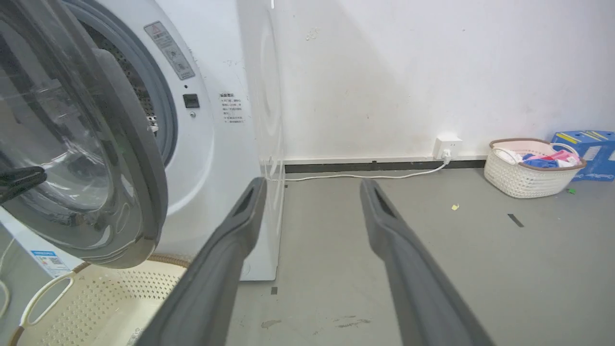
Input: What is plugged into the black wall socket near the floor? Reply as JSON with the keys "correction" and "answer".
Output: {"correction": "The socket near the floor is white, not black.", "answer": "A white cable runs from it along the base of the wall."}
Input: What's the z-distance of the spot at pixel 524,186 from the camera? Reply in plain English.
Output: Relative to the camera, the spot at pixel 524,186 sits at a depth of 33.8 inches.
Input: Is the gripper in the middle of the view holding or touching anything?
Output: No, there is nothing between its two open fingers.
Input: What depth would a depth sensor at the camera report for the spot at pixel 470,96? Reply in plain English.
Output: Seen from the camera, the spot at pixel 470,96 lies at a depth of 35.6 inches.
Input: Can you tell how far the machine at pixel 226,158 is from the camera? Reply in plain English.
Output: In camera coordinates, the machine at pixel 226,158 has a depth of 15.8 inches.
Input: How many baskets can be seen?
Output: Two baskets
